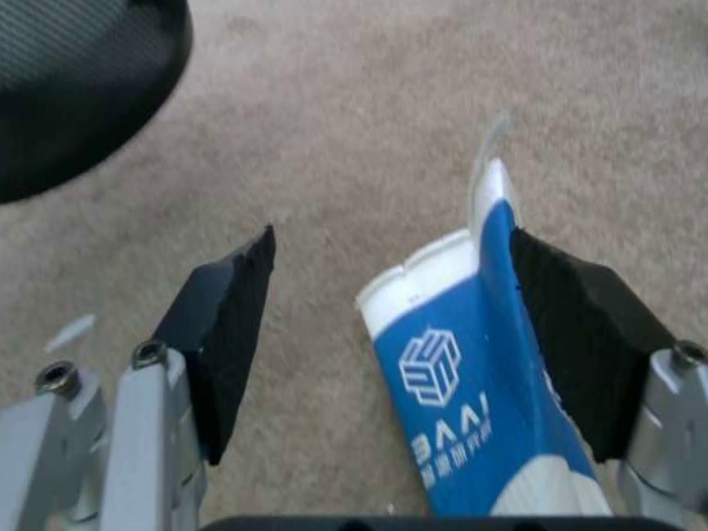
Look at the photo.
How far back from the lens is pixel (684,316)?
Answer: 17.5cm
Estimate depth: pixel (312,281).
Answer: 22.6cm
What distance is there between pixel (646,165) and pixel (312,281)?
Answer: 20.9cm
Estimate how far from the lens pixel (246,16) is.
Answer: 50.2cm
